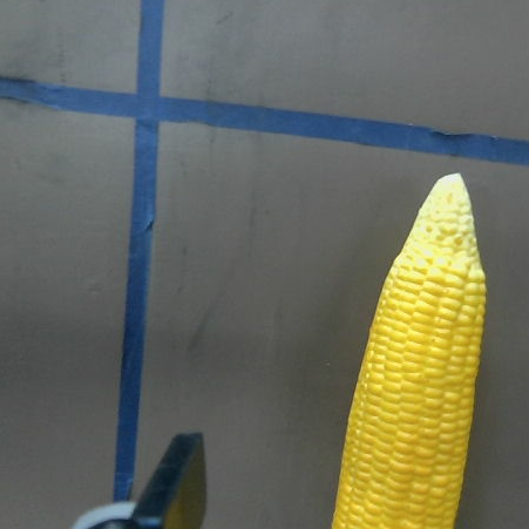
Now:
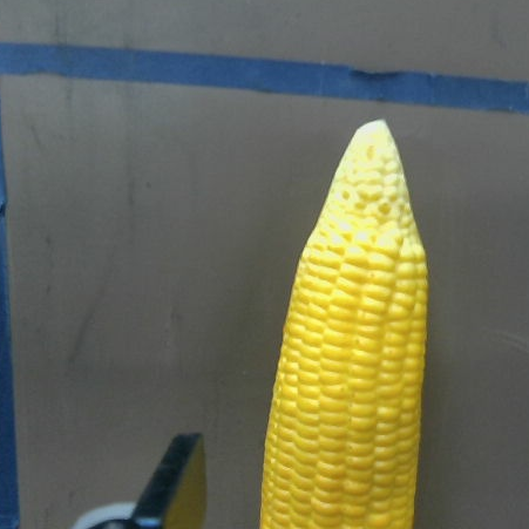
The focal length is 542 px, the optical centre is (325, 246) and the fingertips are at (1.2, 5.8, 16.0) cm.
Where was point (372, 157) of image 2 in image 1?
[451, 202]
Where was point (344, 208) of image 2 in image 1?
[427, 239]
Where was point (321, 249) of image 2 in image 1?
[408, 269]
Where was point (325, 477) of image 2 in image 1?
[402, 443]
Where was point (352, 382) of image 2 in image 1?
[427, 371]
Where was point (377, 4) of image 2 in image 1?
[455, 82]
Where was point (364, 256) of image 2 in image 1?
[441, 276]
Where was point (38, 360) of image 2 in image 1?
[164, 346]
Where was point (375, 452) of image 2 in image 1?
[441, 426]
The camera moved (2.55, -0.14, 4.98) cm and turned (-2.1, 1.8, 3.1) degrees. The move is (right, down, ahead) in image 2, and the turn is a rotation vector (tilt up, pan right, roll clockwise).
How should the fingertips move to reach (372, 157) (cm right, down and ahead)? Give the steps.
Same point in image 1: (451, 202)
Lens distortion: small
Corrected for the turn = (451, 202) rotated by (2.1, -1.8, -3.1) degrees = (431, 176)
Shift in x = 431 − 372 = 59 px
Pixels from centre = 431 − 325 = 106 px
Depth = (focal length × move right − pixels from centre × move ahead) ÷ shift = (542 × 2.55 − 106 × 4.98) ÷ 59 = (1382.1 − 527.88) ÷ 59 = 854.22 ÷ 59 = 14.5 cm
Right of the camera = (x − centre x) × depth ÷ focal length = (372 − 325) × 14.5 ÷ 542 = 1.3 cm
Down from the camera = (y − centre y) × depth ÷ focal length = (157 − 246) × 14.5 ÷ 542 = -2.4 cm
From the fingertips = (right, down, depth) − fingertips = (1.3, -2.4, 14.5) − (1.2, 5.8, 16.0) = (0.1, -8.2, -1.5) cm
Would closing now pinch that exact spot? no
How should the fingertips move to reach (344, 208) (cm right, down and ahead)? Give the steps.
Same point in image 1: (427, 239)
Lens distortion: small
Corrected for the turn = (427, 239) rotated by (2.1, -1.8, -3.1) degrees = (409, 214)
Shift in x = 409 − 344 = 65 px
Pixels from centre = 409 − 325 = 84 px
Depth = (focal length × move right − pixels from centre × move ahead) ÷ shift = (542 × 2.55 − 84 × 4.98) ÷ 65 = (1382.1 − 418.32) ÷ 65 = 963.78 ÷ 65 = 14.8 cm
Right of the camera = (x − centre x) × depth ÷ focal length = (344 − 325) × 14.8 ÷ 542 = 0.5 cm
Down from the camera = (y − centre y) × depth ÷ focal length = (208 − 246) × 14.8 ÷ 542 = -1.0 cm
From the fingertips = (right, down, depth) − fingertips = (0.5, -1.0, 14.8) − (1.2, 5.8, 16.0) = (-0.7, -6.8, -1.2) cm
Would closing now pinch that exact spot? no
